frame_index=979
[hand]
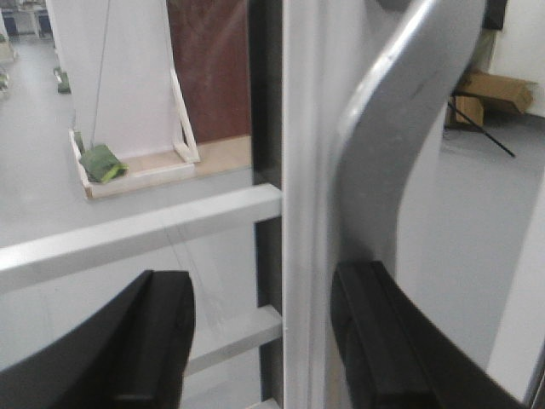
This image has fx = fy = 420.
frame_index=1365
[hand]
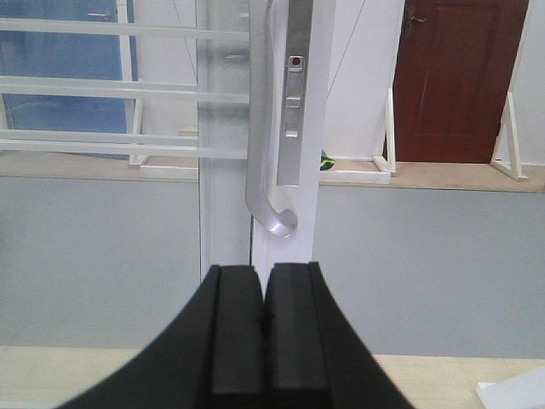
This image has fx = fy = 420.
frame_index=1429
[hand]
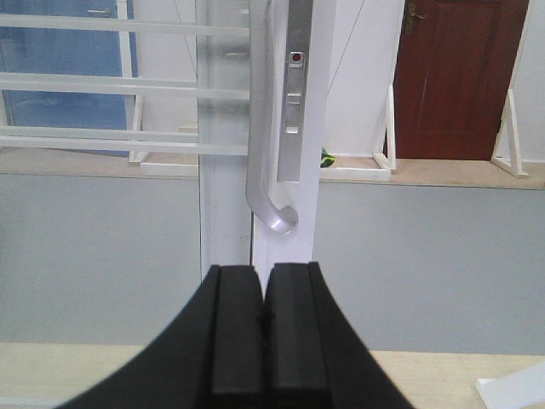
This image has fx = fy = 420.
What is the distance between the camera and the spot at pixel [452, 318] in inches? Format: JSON {"result_in": 60.8}
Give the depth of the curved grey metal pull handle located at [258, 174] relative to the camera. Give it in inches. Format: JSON {"result_in": 18.9}
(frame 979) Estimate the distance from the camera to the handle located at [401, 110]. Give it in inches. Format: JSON {"result_in": 5.2}
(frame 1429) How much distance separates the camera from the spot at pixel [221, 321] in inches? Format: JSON {"result_in": 3.5}
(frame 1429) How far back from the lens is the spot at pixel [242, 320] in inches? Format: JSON {"result_in": 3.5}
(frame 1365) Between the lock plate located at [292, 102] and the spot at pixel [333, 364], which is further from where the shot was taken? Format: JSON {"result": "lock plate located at [292, 102]"}
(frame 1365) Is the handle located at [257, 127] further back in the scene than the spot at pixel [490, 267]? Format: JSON {"result": false}
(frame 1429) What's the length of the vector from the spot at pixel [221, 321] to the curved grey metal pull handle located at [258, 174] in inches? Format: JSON {"result_in": 15.4}
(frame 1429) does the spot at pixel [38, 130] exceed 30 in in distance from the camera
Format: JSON {"result": false}
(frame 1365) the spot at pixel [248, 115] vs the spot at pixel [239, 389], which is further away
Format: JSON {"result": "spot at pixel [248, 115]"}
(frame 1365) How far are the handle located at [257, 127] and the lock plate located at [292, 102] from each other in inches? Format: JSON {"result_in": 1.9}
